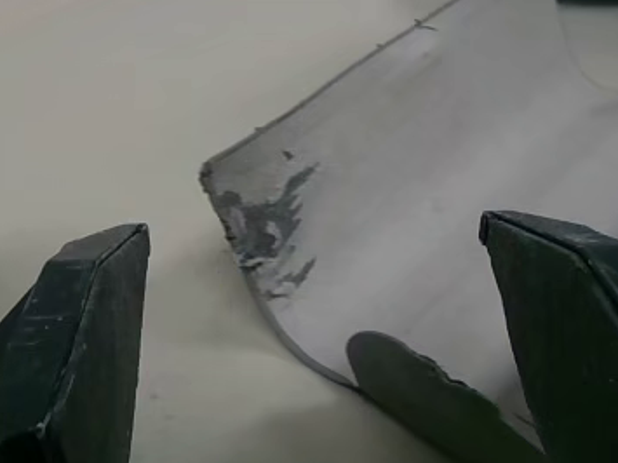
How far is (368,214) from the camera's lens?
18.0 cm

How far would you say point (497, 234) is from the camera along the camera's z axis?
0.104 m

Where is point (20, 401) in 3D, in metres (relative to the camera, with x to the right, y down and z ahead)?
(-0.026, 0.015, 0.061)

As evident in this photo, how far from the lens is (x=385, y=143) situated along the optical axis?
181mm

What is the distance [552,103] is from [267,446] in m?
0.139

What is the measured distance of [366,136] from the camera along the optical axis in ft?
0.580

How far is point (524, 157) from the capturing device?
0.668 ft

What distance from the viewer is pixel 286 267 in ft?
0.557

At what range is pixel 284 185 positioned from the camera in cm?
16.4

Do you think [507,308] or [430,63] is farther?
[430,63]

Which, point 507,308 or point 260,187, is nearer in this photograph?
point 507,308

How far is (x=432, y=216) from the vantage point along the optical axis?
0.187 meters

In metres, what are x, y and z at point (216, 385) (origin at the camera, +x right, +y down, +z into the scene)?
(-0.021, 0.035, 0.160)

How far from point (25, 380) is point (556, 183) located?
6.48 inches

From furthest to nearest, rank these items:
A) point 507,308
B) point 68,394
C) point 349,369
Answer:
1. point 349,369
2. point 507,308
3. point 68,394

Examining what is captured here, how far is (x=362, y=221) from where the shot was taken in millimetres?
179

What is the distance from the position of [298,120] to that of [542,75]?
3.80 inches

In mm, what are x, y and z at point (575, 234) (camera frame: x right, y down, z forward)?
(32, 0, 88)

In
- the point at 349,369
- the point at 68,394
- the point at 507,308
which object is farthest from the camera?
the point at 349,369

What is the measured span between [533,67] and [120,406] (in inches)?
6.99
